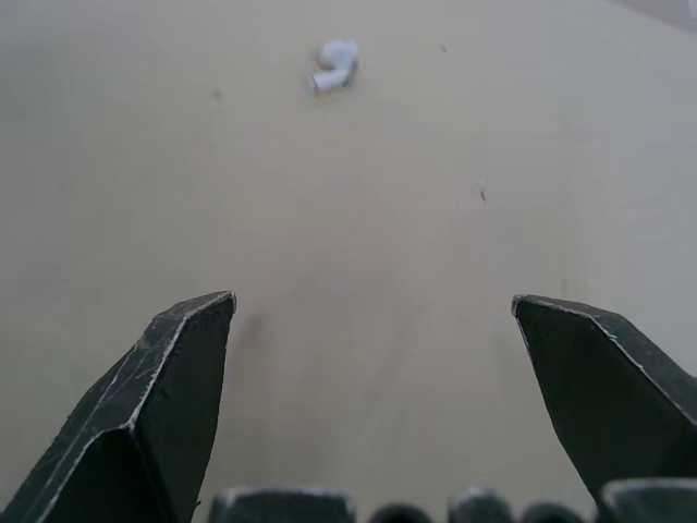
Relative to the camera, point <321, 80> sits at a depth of 6.5in.
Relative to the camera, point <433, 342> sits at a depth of 4.7in.
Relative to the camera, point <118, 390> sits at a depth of 2.4in.
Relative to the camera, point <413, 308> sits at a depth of 4.9in.
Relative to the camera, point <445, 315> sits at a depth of 4.9in.
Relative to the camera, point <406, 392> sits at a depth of 4.3in.
